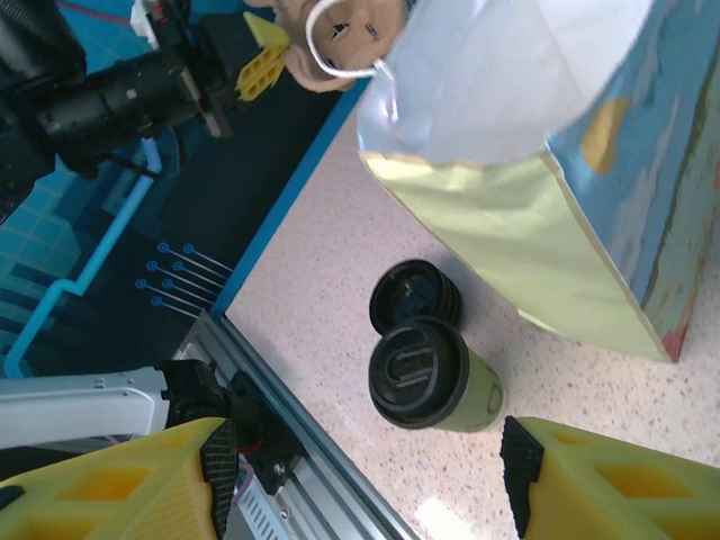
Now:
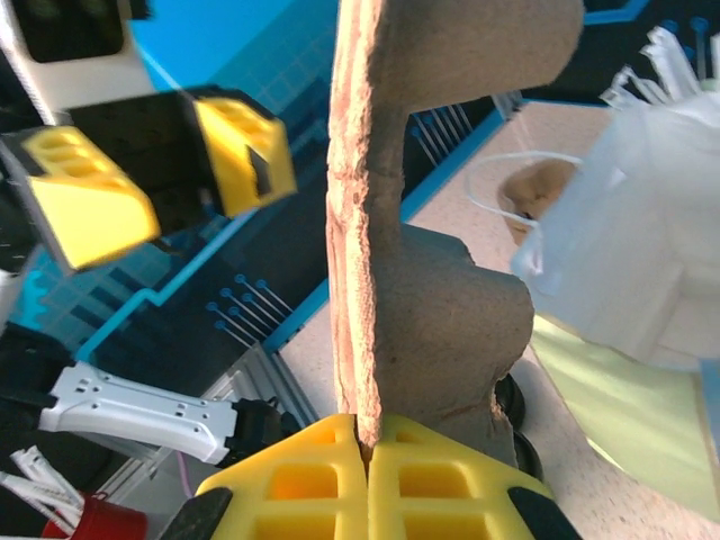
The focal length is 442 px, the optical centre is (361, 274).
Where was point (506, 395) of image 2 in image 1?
[435, 287]
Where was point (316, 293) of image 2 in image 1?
[253, 245]
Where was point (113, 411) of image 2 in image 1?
[18, 403]
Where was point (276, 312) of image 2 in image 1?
[214, 274]
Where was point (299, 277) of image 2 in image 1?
[229, 233]
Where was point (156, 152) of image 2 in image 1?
out of view
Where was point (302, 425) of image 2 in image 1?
[255, 380]
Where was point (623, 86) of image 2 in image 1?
out of view
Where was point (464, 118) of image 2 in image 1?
hidden
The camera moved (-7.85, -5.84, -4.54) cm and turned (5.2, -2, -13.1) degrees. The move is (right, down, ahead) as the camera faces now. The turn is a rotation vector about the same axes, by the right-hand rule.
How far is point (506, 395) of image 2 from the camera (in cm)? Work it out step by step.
Same point in image 1: (435, 287)
Lens distortion: small
With the camera's turn undone = (435, 287) rotated by (-5.2, 2, 13.1) degrees = (442, 346)
Shift in x = 442 − 506 = -64 px
Pixels from centre = 442 − 361 = 81 px
Depth = (focal length × move right − pixels from centre × move ahead) ÷ shift = (442 × (-7.85) − 81 × (-4.54)) ÷ (-64) = (-3469.7 − (-367.74)) ÷ (-64) = -3101.96 ÷ (-64) = 48.5 cm
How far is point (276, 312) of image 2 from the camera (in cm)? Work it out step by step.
Same point in image 1: (214, 274)
Lens distortion: small
With the camera's turn undone = (214, 274) rotated by (-5.2, 2, 13.1) degrees = (230, 282)
Shift in x = 230 − 276 = -46 px
Pixels from centre = 230 − 361 = -131 px
Depth = (focal length × move right − pixels from centre × move ahead) ÷ shift = (442 × (-7.85) − (-131) × (-4.54)) ÷ (-46) = (-3469.7 − 594.74) ÷ (-46) = -4064.44 ÷ (-46) = 88.4 cm
